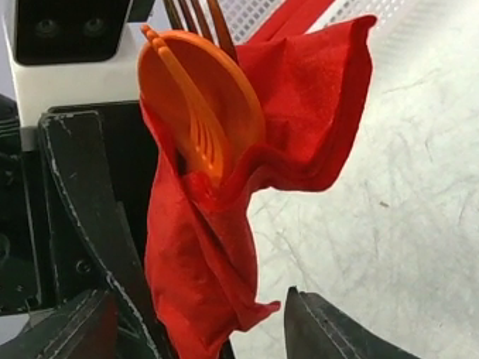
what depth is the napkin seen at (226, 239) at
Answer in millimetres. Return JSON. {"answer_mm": 152}
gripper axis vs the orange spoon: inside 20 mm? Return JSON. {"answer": false}
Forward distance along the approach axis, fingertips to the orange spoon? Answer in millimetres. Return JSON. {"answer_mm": 29}
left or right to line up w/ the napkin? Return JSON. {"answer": "right"}
